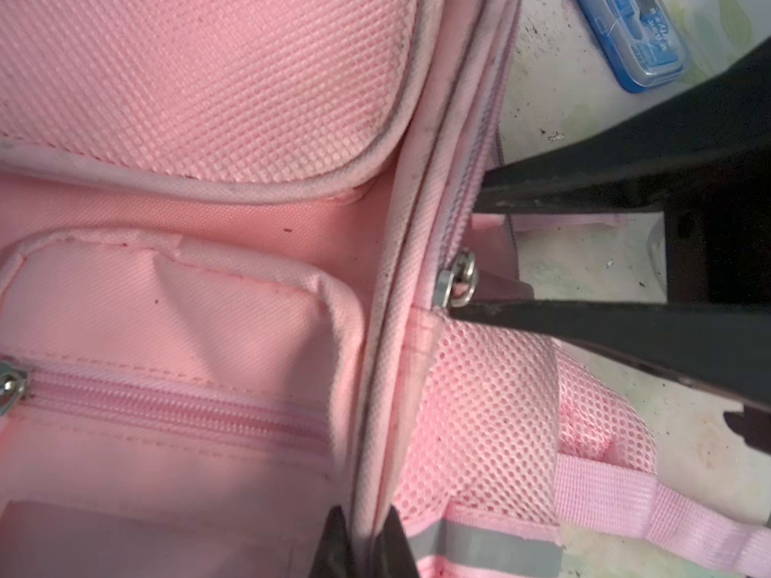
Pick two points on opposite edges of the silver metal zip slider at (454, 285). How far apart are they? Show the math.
Real size ≈ 1.2 cm
Opposite edges: (449, 307), (465, 249)
Size in pixels = √((465 - 449)² + (307 - 249)²) = 60 px
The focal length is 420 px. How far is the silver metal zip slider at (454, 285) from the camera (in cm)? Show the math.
Distance = focal length · real size / size in pixels = 420 · 1.2 / 60 = 8.4 cm
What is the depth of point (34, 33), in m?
0.099
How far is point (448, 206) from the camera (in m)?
0.087
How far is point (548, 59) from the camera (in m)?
0.276
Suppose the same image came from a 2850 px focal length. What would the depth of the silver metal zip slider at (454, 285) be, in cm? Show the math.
Distance = focal length · real size / size in pixels = 2850 · 1.2 / 60 = 57.0 cm
